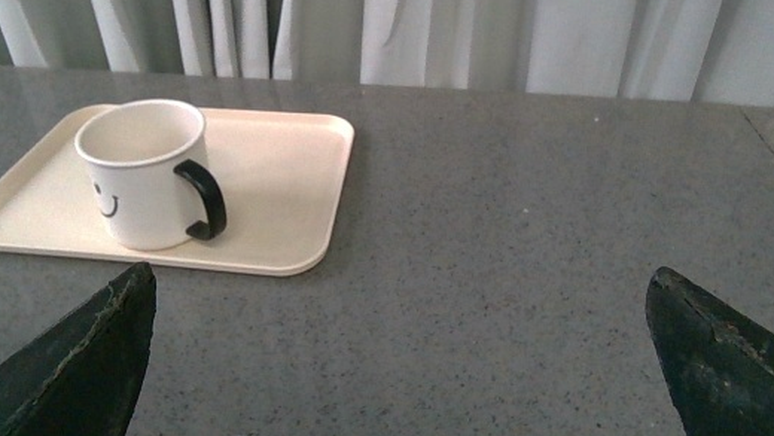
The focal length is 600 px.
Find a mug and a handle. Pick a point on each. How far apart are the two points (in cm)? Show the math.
Mug: at (146, 194), depth ≈ 42.8 cm
Handle: at (195, 173), depth ≈ 42.7 cm
Difference in the image plane ≈ 3.9 cm
Depth difference = 42.8 - 42.7 = 0.1 cm
Distance = √(difference in the image plane² + depth difference²) = √(3.9² + 0.1²) = 3.9 cm
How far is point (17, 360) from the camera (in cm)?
7.3
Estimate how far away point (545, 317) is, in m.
0.399
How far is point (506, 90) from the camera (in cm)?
70.3
